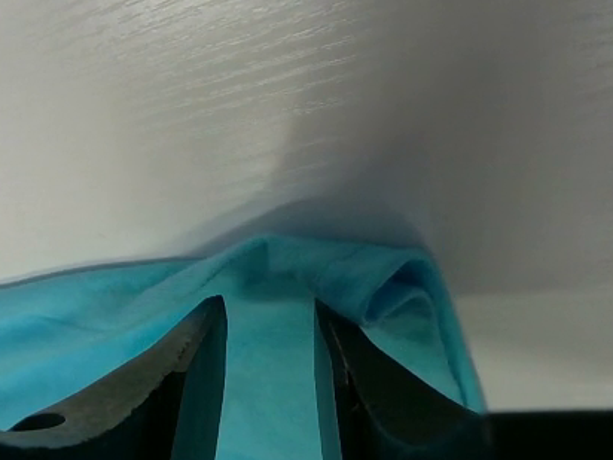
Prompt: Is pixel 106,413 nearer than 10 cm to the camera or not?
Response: Yes

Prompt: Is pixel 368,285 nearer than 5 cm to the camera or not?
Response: No

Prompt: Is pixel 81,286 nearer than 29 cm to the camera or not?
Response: Yes

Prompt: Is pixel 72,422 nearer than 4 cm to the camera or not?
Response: No

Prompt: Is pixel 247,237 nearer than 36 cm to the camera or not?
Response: Yes

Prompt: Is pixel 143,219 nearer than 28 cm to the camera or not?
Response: Yes

